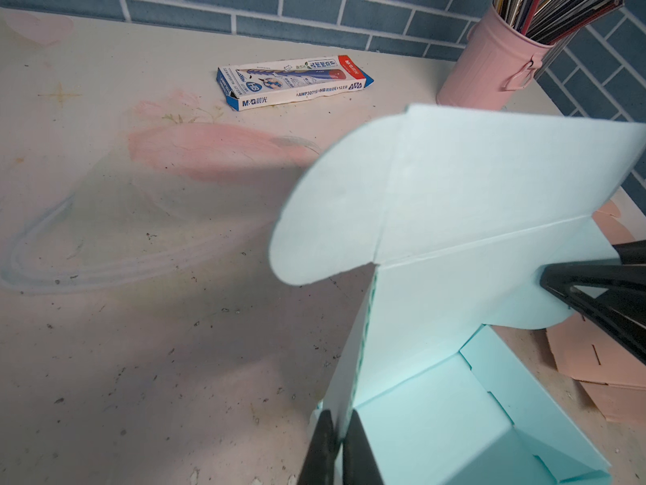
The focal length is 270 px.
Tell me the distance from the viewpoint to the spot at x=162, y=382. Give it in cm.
18.3
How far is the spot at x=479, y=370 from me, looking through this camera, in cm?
21.2
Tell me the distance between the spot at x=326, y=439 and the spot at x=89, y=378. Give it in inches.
7.2
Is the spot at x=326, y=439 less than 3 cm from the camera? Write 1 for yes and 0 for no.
0
